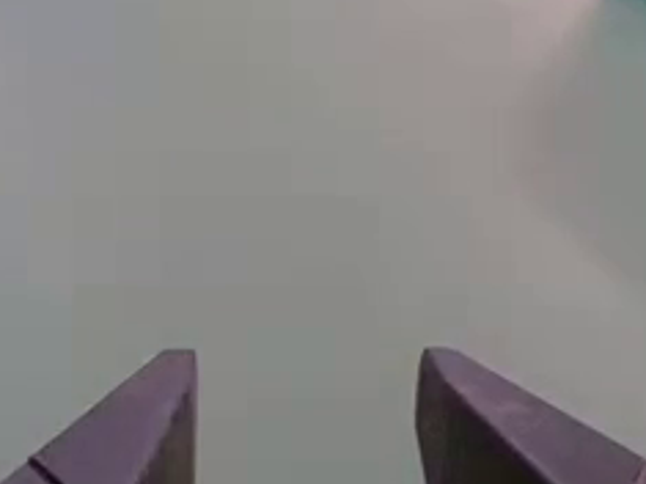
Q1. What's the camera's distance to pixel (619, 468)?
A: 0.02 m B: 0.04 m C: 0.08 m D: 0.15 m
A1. C

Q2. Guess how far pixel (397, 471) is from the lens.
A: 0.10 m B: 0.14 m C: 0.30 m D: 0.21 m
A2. D

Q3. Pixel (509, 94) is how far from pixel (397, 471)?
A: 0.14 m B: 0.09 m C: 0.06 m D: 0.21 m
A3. A

